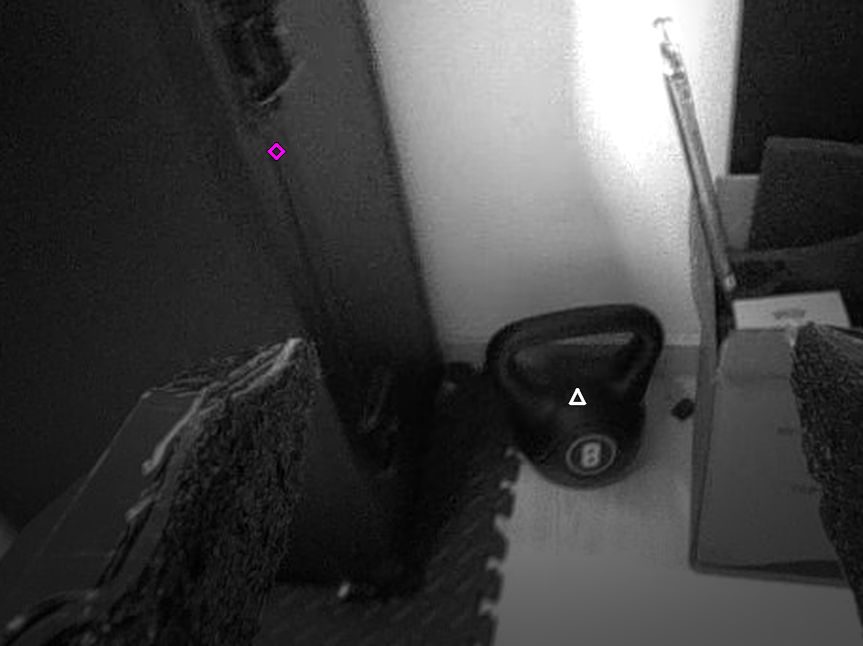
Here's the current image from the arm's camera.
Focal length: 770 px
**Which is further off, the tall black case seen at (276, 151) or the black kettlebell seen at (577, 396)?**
the black kettlebell

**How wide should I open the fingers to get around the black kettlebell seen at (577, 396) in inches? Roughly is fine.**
about 7 inches

